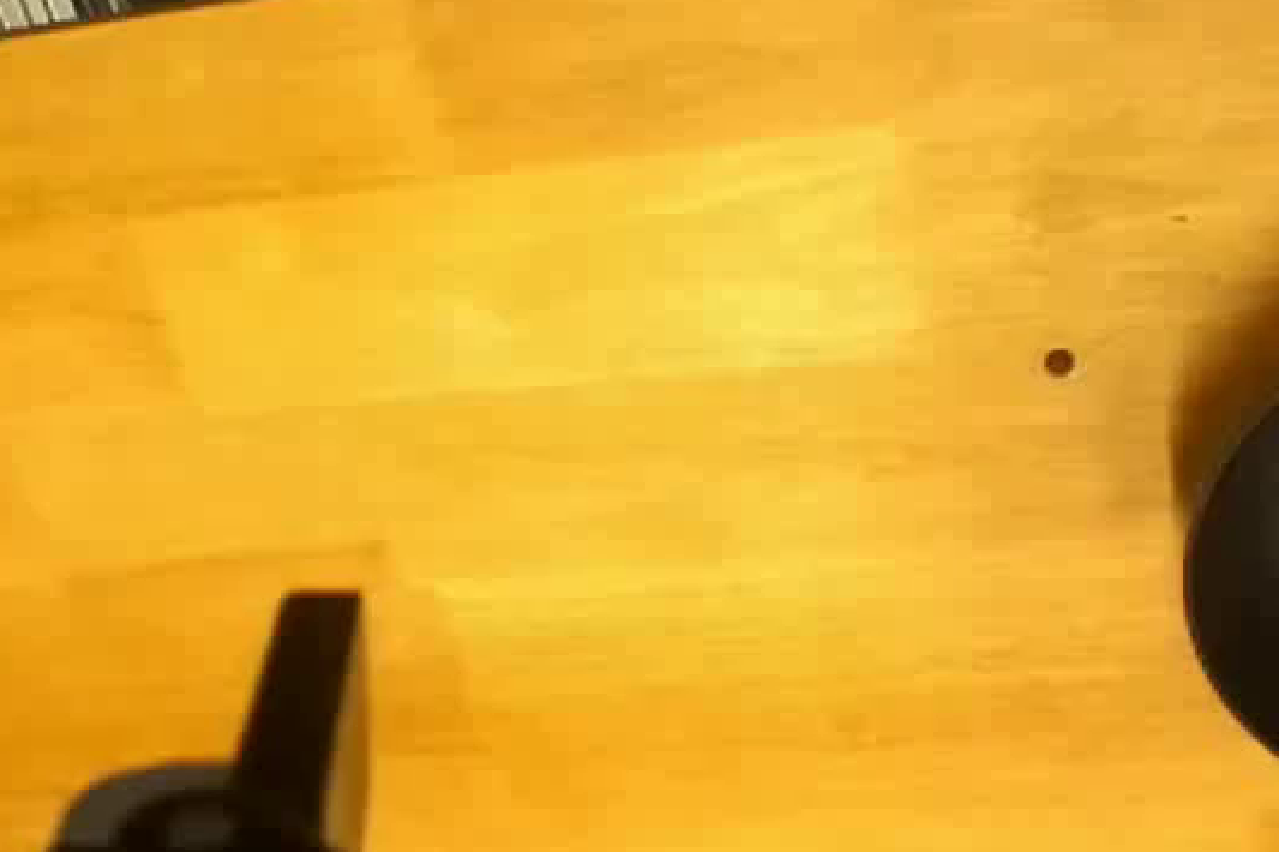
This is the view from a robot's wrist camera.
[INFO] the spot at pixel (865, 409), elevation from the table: 0.000 m.
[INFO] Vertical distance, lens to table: 0.542 m.
